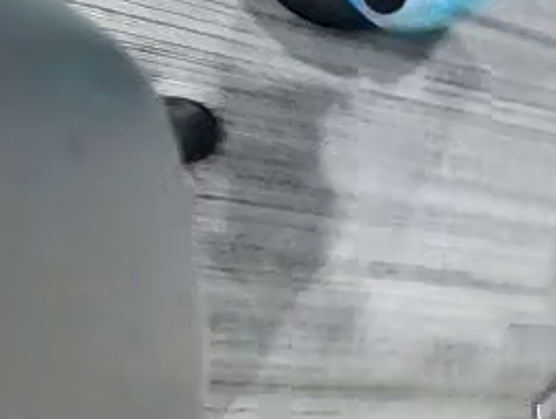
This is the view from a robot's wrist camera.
The depth of point (228, 7) is 58 cm.
Point (434, 307) is at a depth of 65 cm.
Along the camera's viewing axis, point (455, 303) is 65 cm out.
Measured from the camera, point (36, 384) is 16 cm away.
As for point (311, 92) and point (23, 344), the farther away is point (311, 92).
Point (455, 303) and point (228, 7) are 37 cm apart.
Judging by eye, point (479, 413) is 67 cm from the camera.
